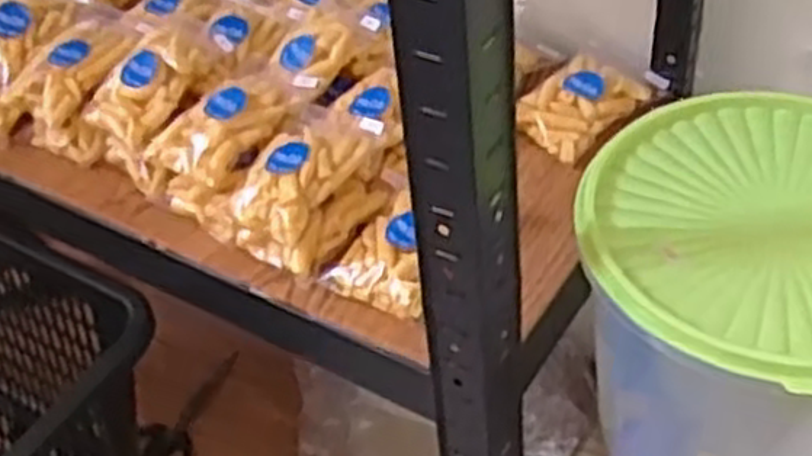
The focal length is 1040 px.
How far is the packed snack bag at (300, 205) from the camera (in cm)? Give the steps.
Edge pixels: (364, 129), (256, 258)
True size ≈ 10.7 cm
Size in the image = sqrt((364 - 256)^2 + (258 - 129)^2) = 168 px
Depth = focal length * true size / size in the image = 1040 * 10.7 / 168 = 66.2 cm
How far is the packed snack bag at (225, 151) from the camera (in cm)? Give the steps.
Edge pixels: (158, 197), (285, 77)
True size ≈ 11.6 cm
Size in the image = sqrt((285 - 158)^2 + (197 - 77)^2) = 175 px
Depth = focal length * true size / size in the image = 1040 * 11.6 / 175 = 68.9 cm
